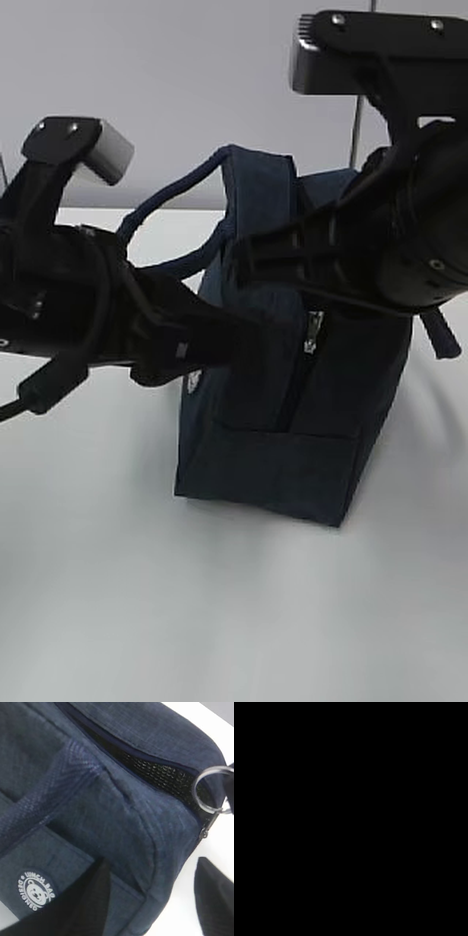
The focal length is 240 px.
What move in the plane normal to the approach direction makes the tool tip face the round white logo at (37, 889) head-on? 80 millimetres left / 35 millimetres down
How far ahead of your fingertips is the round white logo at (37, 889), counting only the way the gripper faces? 38 millimetres
